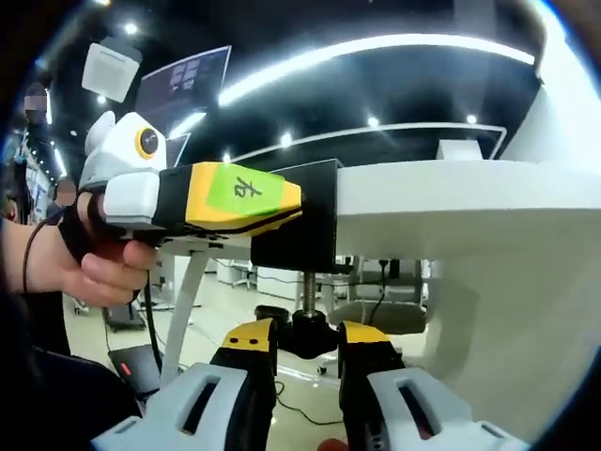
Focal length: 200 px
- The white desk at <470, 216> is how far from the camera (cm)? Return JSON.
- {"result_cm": 7}
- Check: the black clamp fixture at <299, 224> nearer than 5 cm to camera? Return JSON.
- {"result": false}
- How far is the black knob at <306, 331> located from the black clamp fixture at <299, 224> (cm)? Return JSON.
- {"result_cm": 6}
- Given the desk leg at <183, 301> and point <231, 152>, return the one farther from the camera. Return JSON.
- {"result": "point <231, 152>"}
